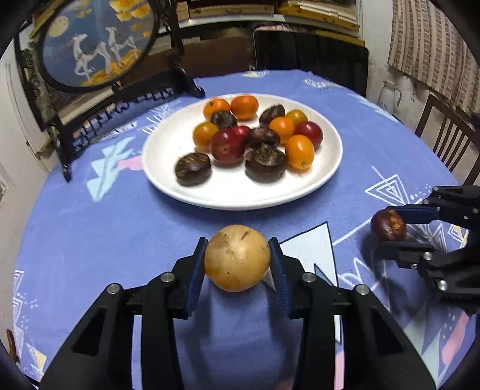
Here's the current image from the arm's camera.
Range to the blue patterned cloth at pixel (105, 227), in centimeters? around 17.6 centimeters
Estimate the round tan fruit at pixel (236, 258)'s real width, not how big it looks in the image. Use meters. around 0.038 meters
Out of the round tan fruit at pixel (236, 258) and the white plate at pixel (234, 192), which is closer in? the round tan fruit
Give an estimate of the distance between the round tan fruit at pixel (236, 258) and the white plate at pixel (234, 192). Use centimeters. around 9.9 centimeters
